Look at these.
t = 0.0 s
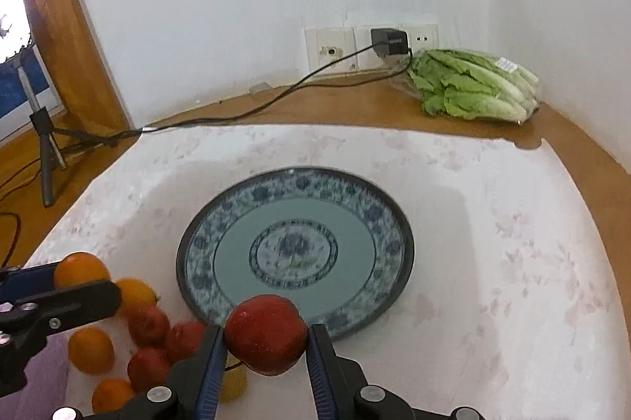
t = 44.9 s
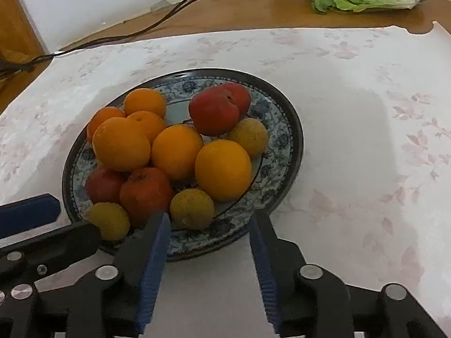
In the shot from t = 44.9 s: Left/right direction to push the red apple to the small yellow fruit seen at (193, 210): right.
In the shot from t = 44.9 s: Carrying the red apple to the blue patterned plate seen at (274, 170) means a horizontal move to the right in the frame.
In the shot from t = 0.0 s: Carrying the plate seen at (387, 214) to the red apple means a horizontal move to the left in the frame.
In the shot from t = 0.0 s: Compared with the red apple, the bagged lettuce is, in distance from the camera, farther.
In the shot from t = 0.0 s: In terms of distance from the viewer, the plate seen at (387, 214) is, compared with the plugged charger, closer.
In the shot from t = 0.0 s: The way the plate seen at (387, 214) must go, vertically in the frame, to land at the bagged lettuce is up.
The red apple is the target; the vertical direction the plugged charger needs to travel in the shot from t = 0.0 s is down.
